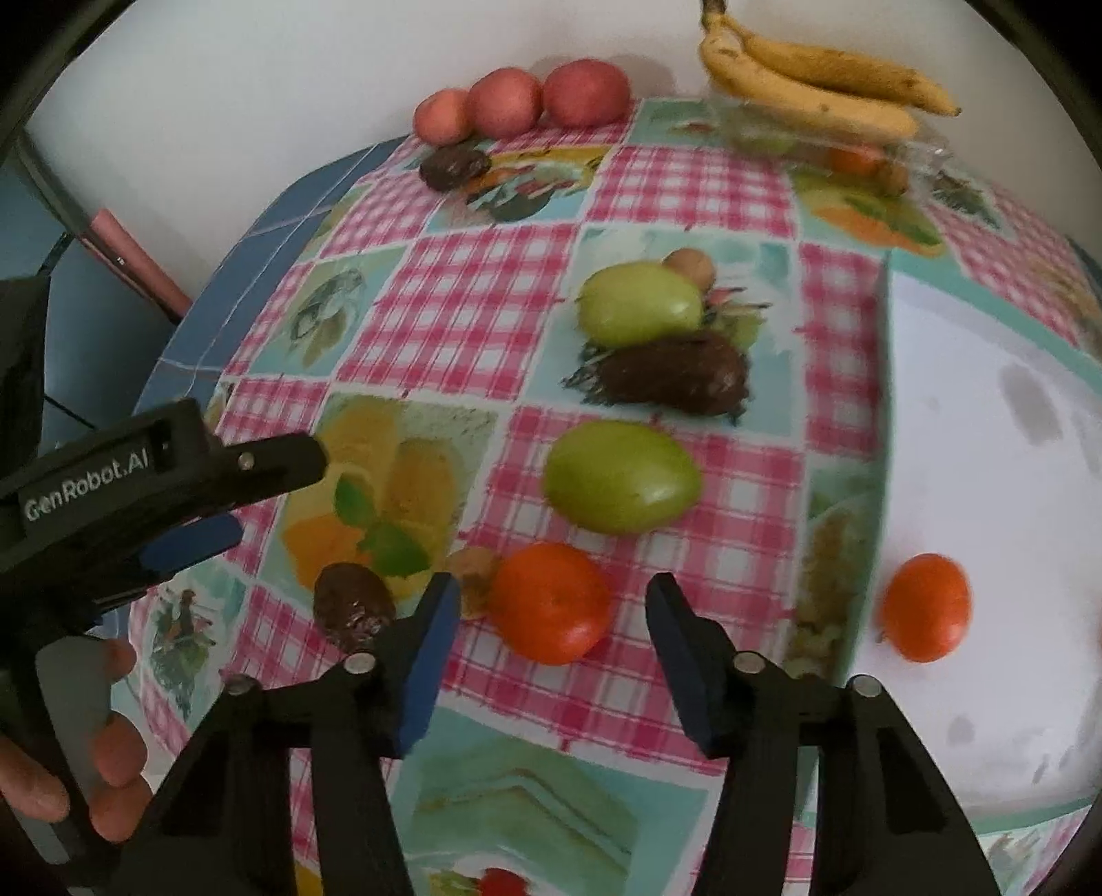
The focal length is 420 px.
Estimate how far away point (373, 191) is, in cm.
32.4
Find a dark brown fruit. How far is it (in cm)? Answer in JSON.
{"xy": [680, 373], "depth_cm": 14.0}
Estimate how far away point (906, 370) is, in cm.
13.5
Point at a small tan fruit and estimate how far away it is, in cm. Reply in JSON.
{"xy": [474, 573], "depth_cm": 13.8}
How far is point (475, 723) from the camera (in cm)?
13.7
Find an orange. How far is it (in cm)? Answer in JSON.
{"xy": [551, 602], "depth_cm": 12.1}
